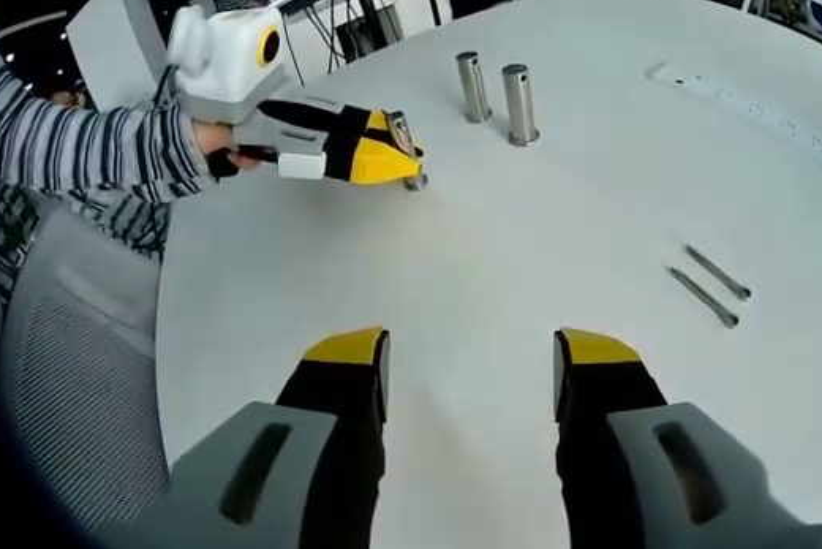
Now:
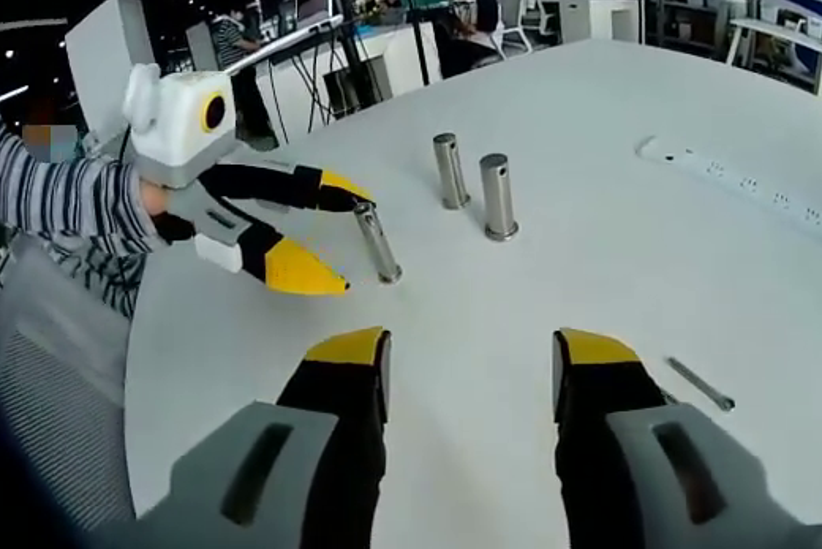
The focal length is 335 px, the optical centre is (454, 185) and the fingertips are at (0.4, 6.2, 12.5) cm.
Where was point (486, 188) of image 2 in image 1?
[509, 96]
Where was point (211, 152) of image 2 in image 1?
[264, 87]
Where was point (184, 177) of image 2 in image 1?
[242, 112]
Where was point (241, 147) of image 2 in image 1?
[288, 82]
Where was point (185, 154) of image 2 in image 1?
[243, 89]
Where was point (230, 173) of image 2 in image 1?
[278, 107]
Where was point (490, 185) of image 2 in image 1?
[512, 93]
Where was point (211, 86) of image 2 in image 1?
[265, 21]
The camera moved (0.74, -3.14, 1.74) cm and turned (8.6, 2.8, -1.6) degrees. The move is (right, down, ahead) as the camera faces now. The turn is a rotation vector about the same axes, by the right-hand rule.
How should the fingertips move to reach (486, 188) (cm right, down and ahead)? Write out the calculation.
In image 1: (509, 96)
Lens distortion: too large to triangulate
Depth: about 23.3 cm
Right of the camera = (x - centre x) * depth / focal length = (486 - 454) * 23.3 / 335 = 2.2 cm
Down from the camera = (y - centre y) * depth / focal length = (188 - 185) * 23.3 / 335 = 0.2 cm
From the fingertips = (right, down, depth) - fingertips = (2.2, 0.2, 23.3) - (0.4, 6.2, 12.5) = (1.8, -6.0, 10.8) cm
If I closed now, would that point be between the fingertips? no
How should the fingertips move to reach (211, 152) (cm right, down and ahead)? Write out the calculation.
In image 1: (264, 87)
Lens distortion: too large to triangulate
Depth: about 18.4 cm
Right of the camera: about -16.6 cm
Down from the camera: about -2.2 cm
From the fingertips = (right, down, depth) - fingertips = (-16.6, -2.2, 18.4) - (0.4, 6.2, 12.5) = (-17.0, -8.4, 5.9) cm
If I closed now, would that point be between the fingertips? no
